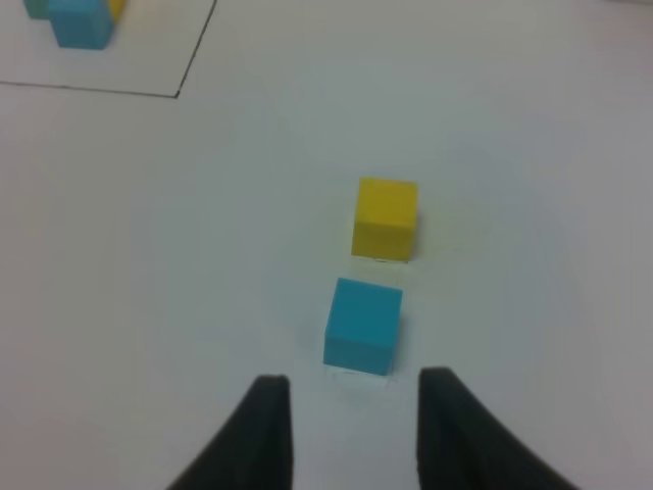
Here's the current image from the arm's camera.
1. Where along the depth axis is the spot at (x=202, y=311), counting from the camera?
16 in.
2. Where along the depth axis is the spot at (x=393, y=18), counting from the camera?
25 in.
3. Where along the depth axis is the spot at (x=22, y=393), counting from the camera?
14 in.
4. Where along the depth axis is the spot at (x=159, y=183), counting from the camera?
19 in.
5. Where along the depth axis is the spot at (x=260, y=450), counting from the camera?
3 in.
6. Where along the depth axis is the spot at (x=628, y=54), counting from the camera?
24 in.
